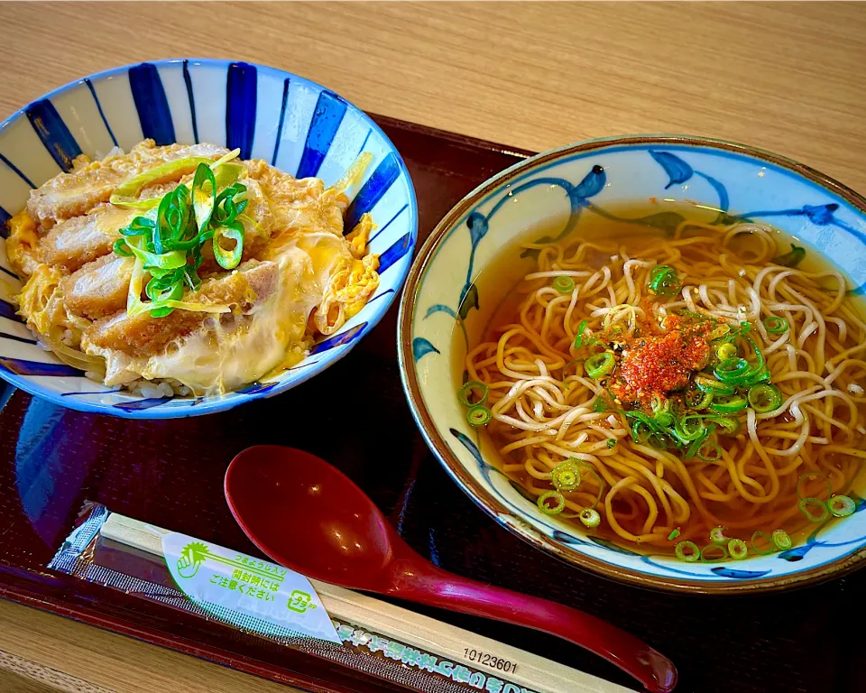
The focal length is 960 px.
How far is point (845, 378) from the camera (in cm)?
36.5
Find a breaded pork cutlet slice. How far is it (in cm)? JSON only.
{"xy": [108, 180], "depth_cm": 39.8}
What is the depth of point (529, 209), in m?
0.380
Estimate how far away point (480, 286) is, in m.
0.378
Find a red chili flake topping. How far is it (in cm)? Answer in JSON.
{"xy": [661, 360], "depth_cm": 35.1}
